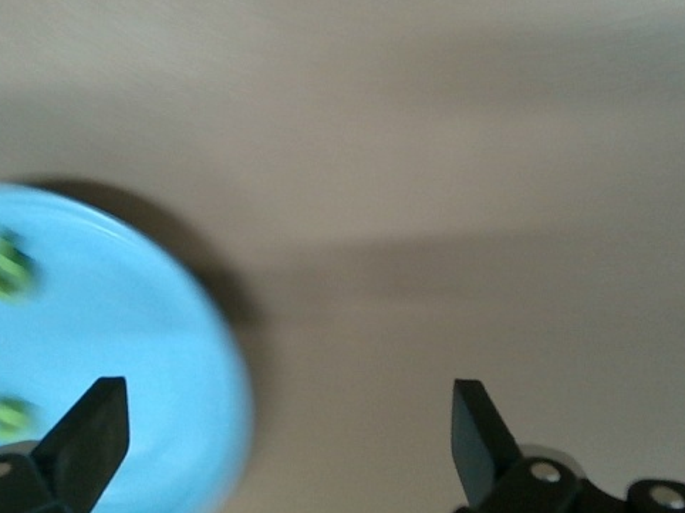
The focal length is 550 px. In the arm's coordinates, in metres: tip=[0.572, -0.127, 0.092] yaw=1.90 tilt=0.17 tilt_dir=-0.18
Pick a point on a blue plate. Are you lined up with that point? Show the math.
Blue plate: at (121, 296)
Where the gripper would land: (319, 285)
Offset right in the picture ≈ -0.096 m
Offset up in the picture ≈ -0.005 m
Picture right, in the arm's axes = (cos(yaw), sin(yaw)) = (cos(1.90), sin(1.90)) = (-0.323, 0.946)
Picture up, in the arm's axes = (-sin(yaw), cos(yaw)) = (-0.946, -0.323)
Move = offset right × picture right + offset up × picture up = -0.096 × (-0.323, 0.946) + (-0.005) × (-0.946, -0.323) = (0.036, -0.089) m
New position = tip + move = (0.572, -0.127) + (0.036, -0.089) = (0.608, -0.216) m
Length of the move = √(0.036² + (-0.089)²) = 0.096 m
Lined up (within 0.02 m)? 0.096 ≥ 0.02, so no
